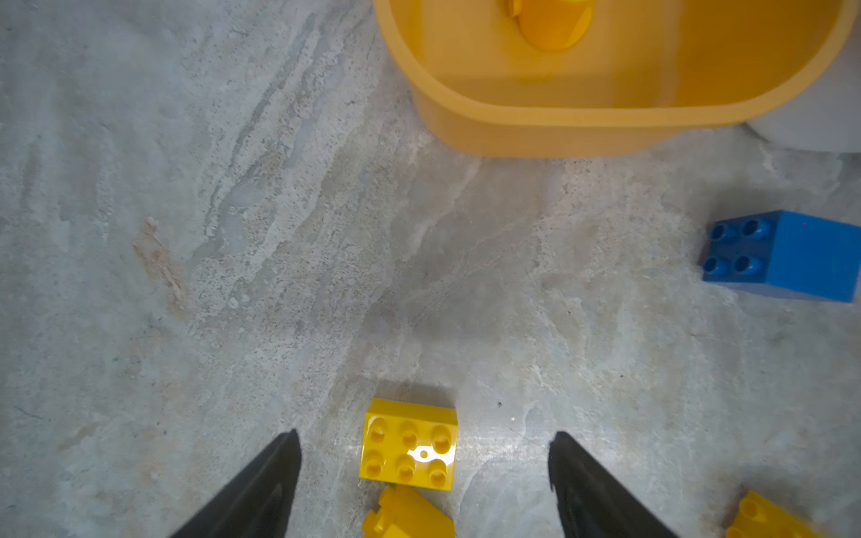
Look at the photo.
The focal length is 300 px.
[request] width of the yellow brick near 410,434 in millimeters? Digits only.
[reply] 47
[request] how far the blue block near 751,256 from the yellow tub near 671,66
Report lengths in millimeters. Digits only.
[reply] 99
